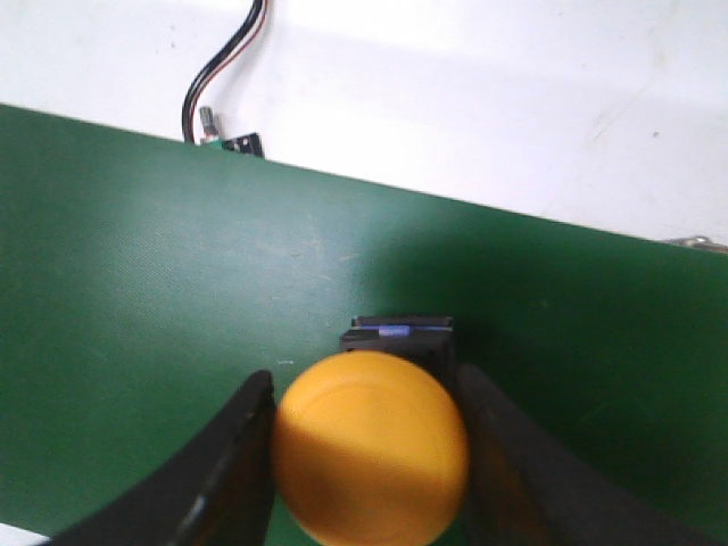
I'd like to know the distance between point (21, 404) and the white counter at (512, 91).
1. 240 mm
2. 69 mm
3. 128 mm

1

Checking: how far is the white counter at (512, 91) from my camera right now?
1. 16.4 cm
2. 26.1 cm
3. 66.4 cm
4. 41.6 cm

2

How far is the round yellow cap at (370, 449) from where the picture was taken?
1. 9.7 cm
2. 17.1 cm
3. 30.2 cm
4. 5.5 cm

1

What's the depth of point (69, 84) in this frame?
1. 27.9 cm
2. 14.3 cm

1

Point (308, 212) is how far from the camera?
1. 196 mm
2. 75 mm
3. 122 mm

1

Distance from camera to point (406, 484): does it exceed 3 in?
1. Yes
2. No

1

